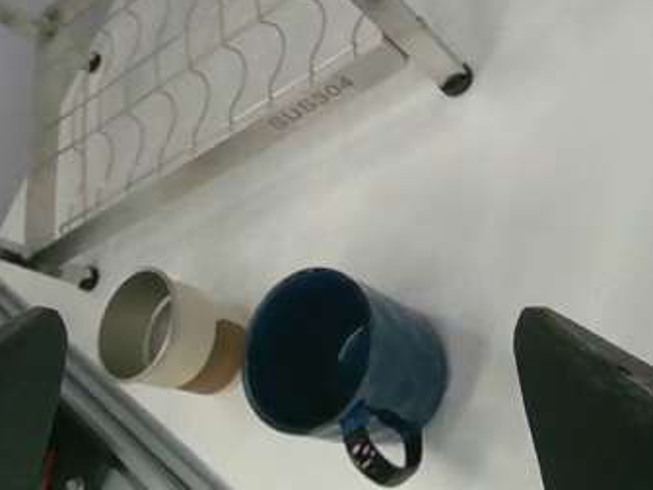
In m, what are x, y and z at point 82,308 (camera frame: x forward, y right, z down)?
(0.685, -0.221, 0.057)

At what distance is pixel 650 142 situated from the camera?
412 millimetres

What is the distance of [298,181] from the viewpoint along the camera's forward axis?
1.859 feet

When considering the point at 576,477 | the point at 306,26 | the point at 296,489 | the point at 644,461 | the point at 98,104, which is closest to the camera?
the point at 644,461

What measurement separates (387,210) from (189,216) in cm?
19.9

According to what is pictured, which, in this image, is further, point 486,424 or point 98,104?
point 98,104

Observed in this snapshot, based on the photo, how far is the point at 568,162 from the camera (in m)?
0.438

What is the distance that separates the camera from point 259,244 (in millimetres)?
570

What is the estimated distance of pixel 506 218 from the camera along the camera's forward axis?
45.2cm

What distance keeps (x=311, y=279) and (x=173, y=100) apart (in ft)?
0.891

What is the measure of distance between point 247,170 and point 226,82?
2.80 inches

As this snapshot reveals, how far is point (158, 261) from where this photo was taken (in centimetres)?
63.8

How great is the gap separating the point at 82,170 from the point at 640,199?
1.565 feet

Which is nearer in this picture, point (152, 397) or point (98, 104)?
point (152, 397)

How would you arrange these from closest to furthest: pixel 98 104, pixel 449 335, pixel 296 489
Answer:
1. pixel 449 335
2. pixel 296 489
3. pixel 98 104

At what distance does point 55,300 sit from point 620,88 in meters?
0.532

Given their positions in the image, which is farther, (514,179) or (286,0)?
(286,0)

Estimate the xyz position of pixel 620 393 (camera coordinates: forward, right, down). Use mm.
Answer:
(104, 39, 20)

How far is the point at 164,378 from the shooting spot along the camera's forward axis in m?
0.490

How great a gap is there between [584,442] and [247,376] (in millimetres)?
320

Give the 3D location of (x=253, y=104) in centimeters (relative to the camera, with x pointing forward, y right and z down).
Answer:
(55.3, -5.3, -10.3)

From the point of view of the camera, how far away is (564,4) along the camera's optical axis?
471 millimetres

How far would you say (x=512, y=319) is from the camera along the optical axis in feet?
1.409
